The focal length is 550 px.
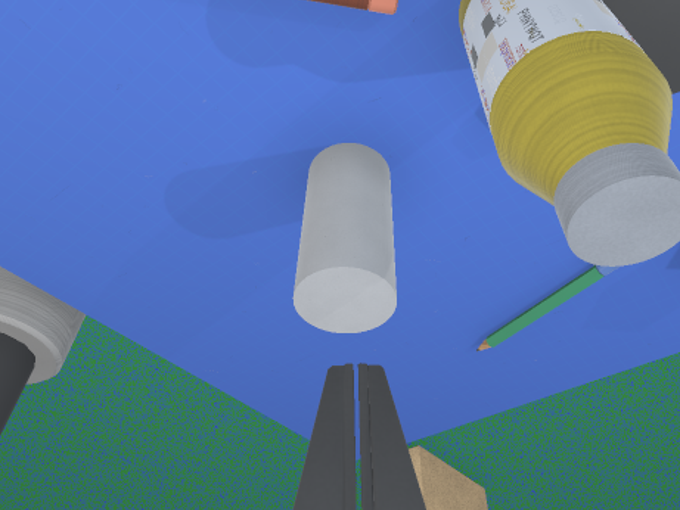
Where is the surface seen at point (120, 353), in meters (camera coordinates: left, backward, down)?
(0.615, -1.556, 0.273)

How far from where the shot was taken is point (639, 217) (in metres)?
0.131

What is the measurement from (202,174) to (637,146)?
0.733 feet

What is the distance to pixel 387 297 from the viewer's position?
9.08 inches

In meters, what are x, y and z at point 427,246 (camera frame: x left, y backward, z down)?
(-0.053, -0.331, -0.005)

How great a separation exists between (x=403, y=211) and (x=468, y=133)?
6.0cm

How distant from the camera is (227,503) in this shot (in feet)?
7.629

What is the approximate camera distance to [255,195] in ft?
1.006

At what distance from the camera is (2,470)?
7.075ft

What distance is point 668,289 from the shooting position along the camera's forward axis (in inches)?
13.83

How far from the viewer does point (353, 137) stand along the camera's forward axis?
27.7 cm

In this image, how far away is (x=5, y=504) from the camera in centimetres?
240.8
